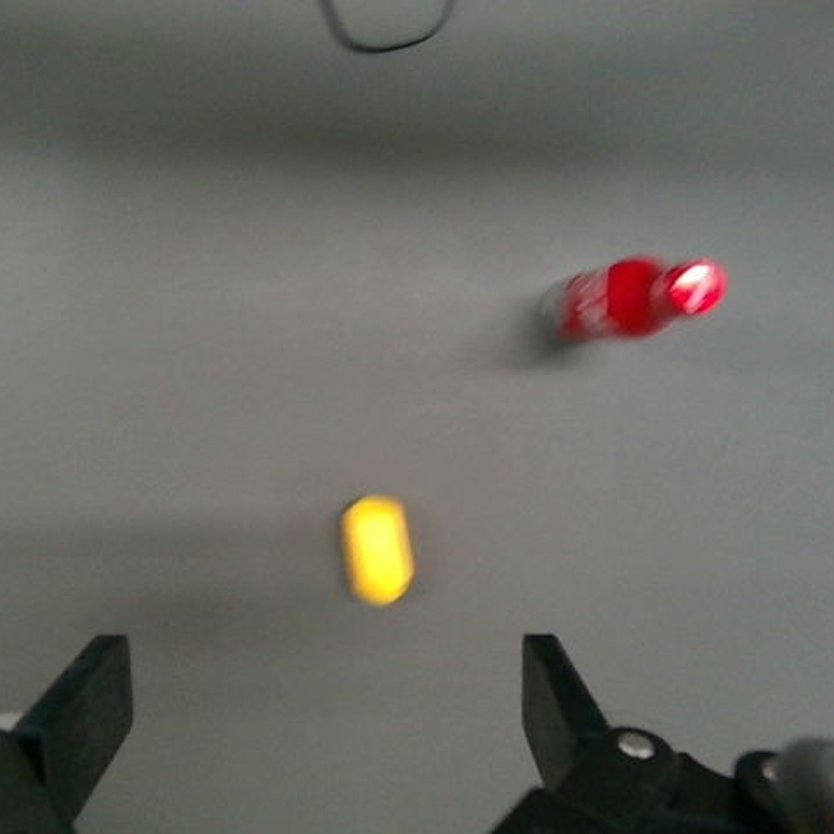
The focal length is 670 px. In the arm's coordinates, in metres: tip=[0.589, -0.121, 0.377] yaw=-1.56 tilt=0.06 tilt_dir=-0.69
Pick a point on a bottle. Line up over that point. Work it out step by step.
Bottle: pixel (640, 294)
Where the gripper would land: (333, 445)
Gap right in the picture ≈ 0.178 m
Gap up in the picture ≈ 0.102 m
Picture right, in the arm's axes = (cos(yaw), sin(yaw)) = (cos(-1.56), sin(-1.56)) = (0.011, -1.000)
Picture up, in the arm's axes = (-sin(yaw), cos(yaw)) = (1.000, 0.011)
Move = gap right × picture right + gap up × picture up = 0.178 × (0.011, -1.000) + 0.102 × (1.000, 0.011) = (0.104, -0.177) m
Target = tip + move = (0.589, -0.121) + (0.104, -0.177) = (0.693, -0.298) m
Length of the move = √(0.104² + (-0.177)²) = 0.205 m
Lined up to begin with (within 0.02 m)? 0.205 ≥ 0.02, so no
